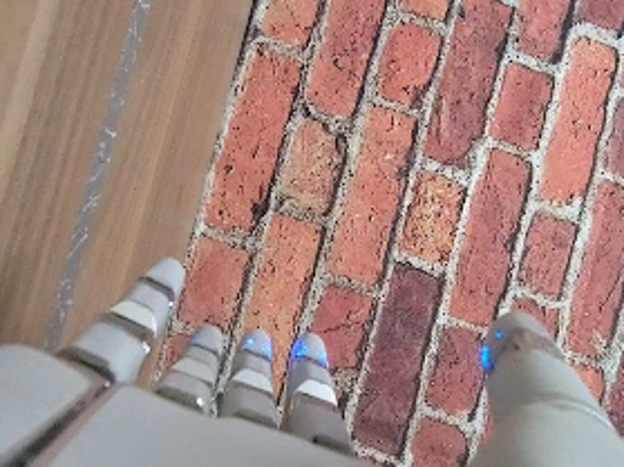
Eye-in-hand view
- Estimate depth: pixel (65, 155). (Unit: m)
- 0.222 meters
- Pixel (544, 289) and pixel (267, 260): distance? (Unit: m)
- 0.302 meters
- Pixel (544, 289) and pixel (43, 141): which one is nearer to the camera?
- pixel (43, 141)
